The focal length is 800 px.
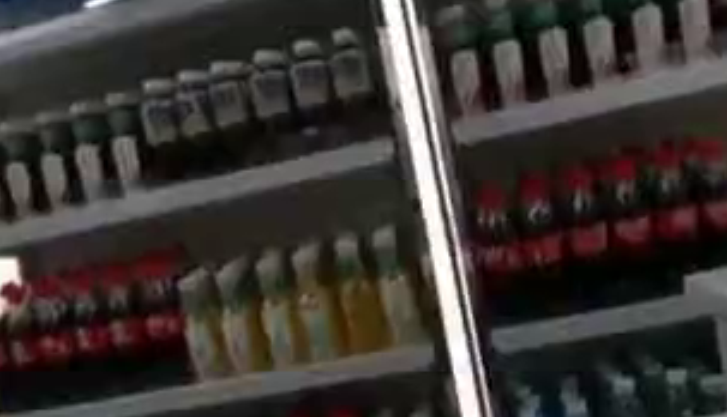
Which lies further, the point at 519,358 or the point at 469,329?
the point at 519,358

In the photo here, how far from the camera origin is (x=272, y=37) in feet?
5.344

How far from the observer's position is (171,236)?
5.582ft

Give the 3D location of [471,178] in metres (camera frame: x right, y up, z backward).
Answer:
(0.199, 0.053, -1.556)

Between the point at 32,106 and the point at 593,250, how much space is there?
3.957 ft

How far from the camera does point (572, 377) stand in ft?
4.876

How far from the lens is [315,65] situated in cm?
142.5

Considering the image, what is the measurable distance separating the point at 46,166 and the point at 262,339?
1.707ft

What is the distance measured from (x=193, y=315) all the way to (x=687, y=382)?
0.838 meters

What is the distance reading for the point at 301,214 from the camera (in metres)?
1.709

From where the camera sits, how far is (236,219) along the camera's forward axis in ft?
5.601

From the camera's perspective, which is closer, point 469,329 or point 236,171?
point 469,329

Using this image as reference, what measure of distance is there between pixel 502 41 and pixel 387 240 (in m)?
0.384

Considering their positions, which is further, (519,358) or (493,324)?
(519,358)

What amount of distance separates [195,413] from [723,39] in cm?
118.0

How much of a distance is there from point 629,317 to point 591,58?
1.397ft

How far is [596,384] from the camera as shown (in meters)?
1.395

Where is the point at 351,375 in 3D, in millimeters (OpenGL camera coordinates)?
(-23, -286, -1348)

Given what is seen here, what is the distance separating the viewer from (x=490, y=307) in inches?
53.27

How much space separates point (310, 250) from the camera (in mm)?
1419

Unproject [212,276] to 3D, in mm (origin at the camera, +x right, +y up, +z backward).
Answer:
(-283, -127, -1454)
